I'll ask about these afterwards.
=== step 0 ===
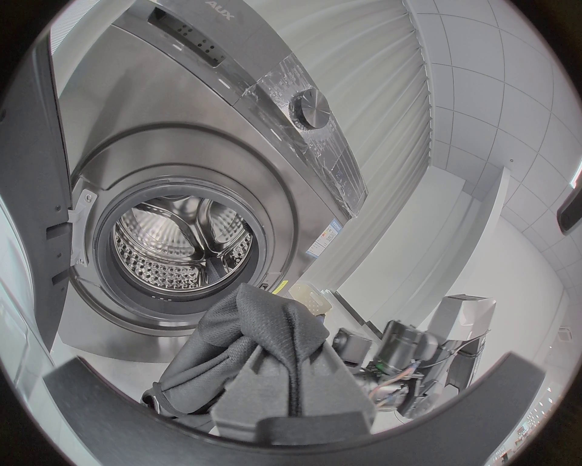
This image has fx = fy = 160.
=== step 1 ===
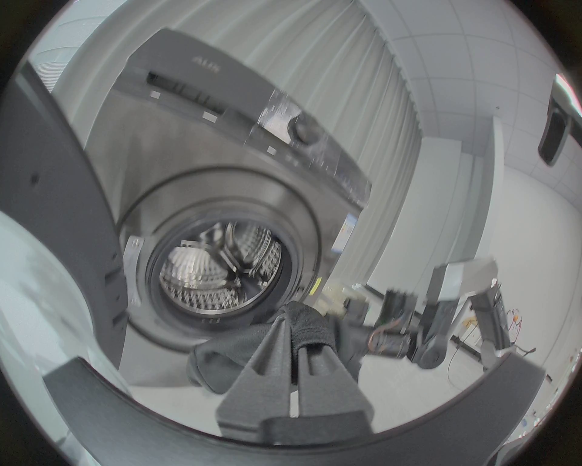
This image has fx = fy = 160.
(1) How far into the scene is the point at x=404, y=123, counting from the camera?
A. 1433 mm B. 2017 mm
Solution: A
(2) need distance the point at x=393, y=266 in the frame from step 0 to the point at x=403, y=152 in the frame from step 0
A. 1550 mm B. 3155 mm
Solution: A
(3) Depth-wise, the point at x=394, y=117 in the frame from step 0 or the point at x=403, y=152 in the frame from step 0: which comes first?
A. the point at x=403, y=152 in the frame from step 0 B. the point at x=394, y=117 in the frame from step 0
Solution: B
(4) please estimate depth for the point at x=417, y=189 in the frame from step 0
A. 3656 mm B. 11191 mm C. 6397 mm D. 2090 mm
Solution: D
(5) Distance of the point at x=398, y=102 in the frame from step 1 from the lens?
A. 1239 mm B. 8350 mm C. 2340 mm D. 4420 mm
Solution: A
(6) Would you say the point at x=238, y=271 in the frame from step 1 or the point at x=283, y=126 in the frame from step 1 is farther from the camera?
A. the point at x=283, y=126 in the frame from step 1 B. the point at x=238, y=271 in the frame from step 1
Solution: B
